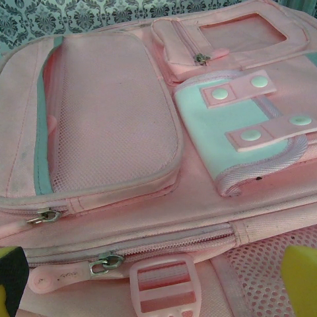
Getting the TCP in line with the pink buckle at (163, 287) takes 0.4 cm to the right and 3.7 cm down.
The approach depth from the fingertips to the pink buckle at (163, 287) is about 1.7 cm.
